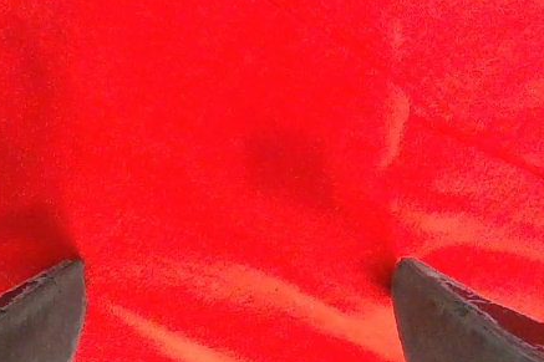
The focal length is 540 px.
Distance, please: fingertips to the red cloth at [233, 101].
Approx. 0.048 m
